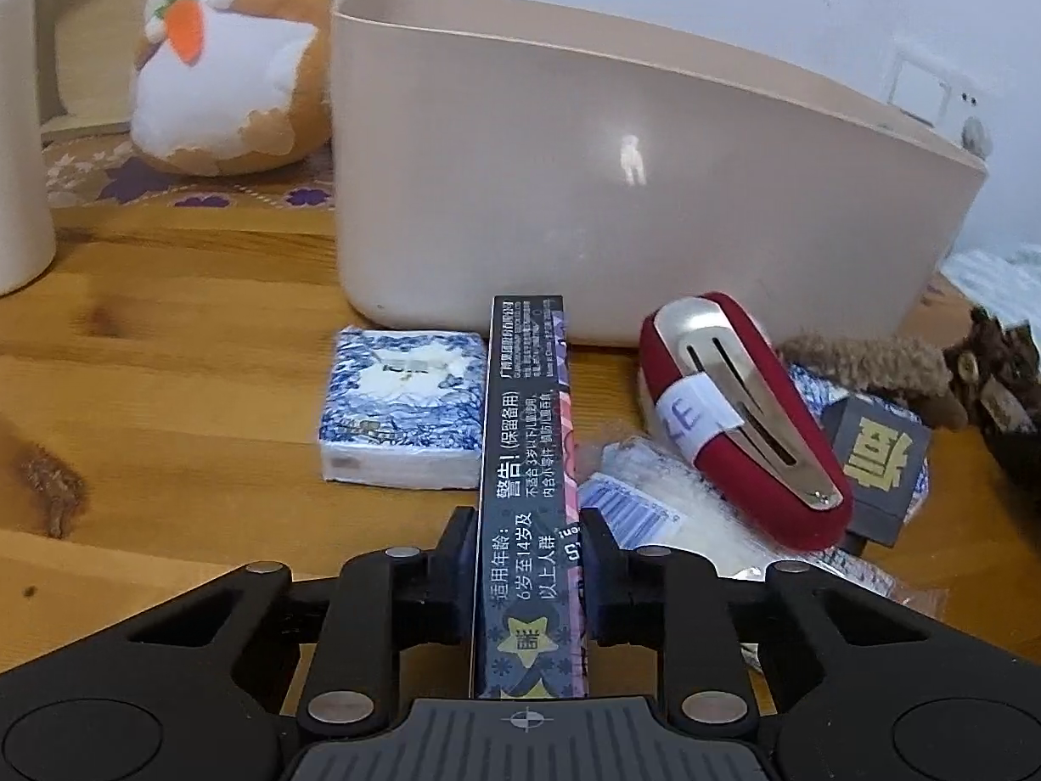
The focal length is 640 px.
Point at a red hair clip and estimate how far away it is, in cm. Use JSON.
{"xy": [743, 428], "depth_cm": 17.6}
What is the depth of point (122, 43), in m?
0.367
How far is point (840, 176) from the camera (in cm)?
20.4
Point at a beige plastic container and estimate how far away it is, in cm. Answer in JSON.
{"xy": [616, 173], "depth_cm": 19.6}
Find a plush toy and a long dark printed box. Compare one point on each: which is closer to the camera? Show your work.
Plush toy: at (225, 54), depth ≈ 27.3 cm
Long dark printed box: at (531, 462), depth ≈ 14.6 cm
Compare the depths: 14.6 < 27.3
Closer: long dark printed box
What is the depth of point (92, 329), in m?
0.213
